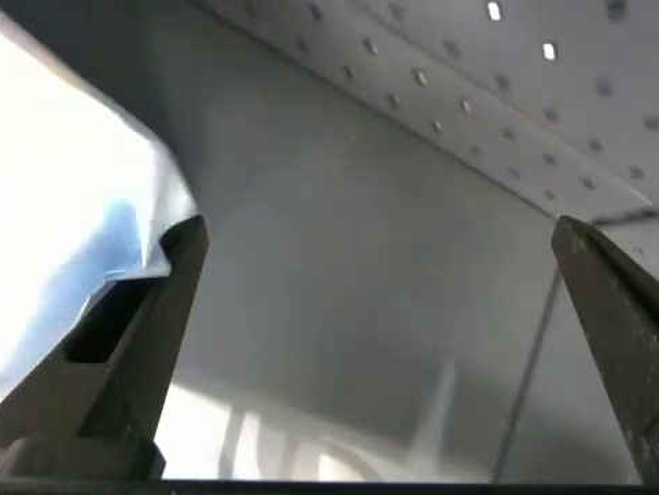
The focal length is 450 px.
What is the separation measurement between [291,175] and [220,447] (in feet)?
0.406

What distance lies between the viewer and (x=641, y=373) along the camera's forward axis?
8.7 cm

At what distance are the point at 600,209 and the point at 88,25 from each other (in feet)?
0.856

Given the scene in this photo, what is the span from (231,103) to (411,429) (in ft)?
0.581

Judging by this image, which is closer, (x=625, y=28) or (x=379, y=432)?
(x=625, y=28)

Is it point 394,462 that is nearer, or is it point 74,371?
point 74,371

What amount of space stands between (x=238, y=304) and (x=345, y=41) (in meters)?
0.124

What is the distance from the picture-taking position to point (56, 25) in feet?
0.657

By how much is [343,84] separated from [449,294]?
11.9 cm

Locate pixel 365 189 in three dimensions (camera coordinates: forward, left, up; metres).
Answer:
(0.228, -0.019, 0.029)

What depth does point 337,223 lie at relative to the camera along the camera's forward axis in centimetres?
22.0

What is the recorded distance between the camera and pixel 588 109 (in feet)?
0.587

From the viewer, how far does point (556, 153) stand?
207 millimetres

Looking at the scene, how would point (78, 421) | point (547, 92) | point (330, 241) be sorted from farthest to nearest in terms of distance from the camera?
point (330, 241)
point (547, 92)
point (78, 421)

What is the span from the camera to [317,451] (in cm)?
20.4

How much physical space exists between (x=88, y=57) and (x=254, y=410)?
0.560 ft

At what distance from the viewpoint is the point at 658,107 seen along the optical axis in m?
0.166

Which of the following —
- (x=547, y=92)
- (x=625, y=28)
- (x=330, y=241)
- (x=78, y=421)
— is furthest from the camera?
(x=330, y=241)

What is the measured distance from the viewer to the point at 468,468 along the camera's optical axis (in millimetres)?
227

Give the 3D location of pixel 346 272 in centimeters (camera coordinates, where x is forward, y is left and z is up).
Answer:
(21.9, -0.9, -1.2)

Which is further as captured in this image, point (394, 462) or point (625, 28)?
point (394, 462)

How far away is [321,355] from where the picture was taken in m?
0.209

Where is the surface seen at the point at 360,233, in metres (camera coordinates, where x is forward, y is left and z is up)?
(0.224, -0.016, 0.007)
